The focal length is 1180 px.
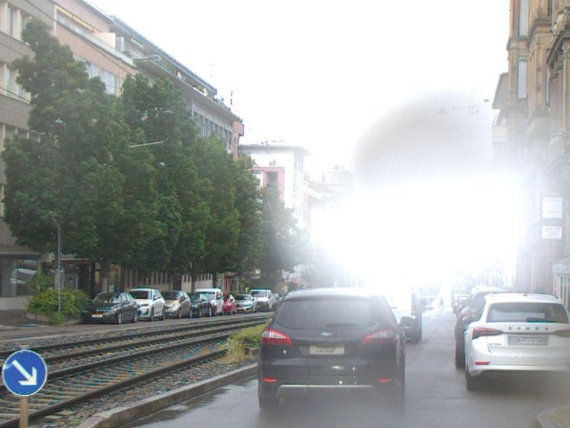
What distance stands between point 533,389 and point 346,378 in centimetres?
489

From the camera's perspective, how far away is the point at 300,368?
43.8 ft

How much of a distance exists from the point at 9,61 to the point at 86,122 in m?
7.44

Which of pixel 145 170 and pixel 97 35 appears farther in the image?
pixel 97 35

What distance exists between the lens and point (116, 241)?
62.6 m

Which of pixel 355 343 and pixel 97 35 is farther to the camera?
pixel 97 35

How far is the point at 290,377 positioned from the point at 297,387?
16 cm

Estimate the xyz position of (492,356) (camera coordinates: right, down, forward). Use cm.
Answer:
(304, 198, 1710)

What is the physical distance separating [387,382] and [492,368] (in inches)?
165

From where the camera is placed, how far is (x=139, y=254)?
69.1 m

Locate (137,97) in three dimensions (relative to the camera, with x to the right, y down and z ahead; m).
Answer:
(-8.81, -6.57, 70.55)

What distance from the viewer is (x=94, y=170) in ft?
179

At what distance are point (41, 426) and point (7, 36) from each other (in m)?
47.6

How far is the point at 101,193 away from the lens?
5602 centimetres

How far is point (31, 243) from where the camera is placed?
177ft

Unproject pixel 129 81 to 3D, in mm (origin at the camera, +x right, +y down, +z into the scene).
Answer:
(-9205, -7439, 70291)

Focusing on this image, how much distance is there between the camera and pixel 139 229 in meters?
61.1

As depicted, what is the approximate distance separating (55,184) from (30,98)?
10.6 m

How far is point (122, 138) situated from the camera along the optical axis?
6081cm

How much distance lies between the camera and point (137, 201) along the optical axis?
2478 inches

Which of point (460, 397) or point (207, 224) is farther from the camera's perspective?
point (207, 224)

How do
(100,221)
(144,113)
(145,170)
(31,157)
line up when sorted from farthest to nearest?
1. (144,113)
2. (100,221)
3. (145,170)
4. (31,157)

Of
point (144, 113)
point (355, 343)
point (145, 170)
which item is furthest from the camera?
point (144, 113)
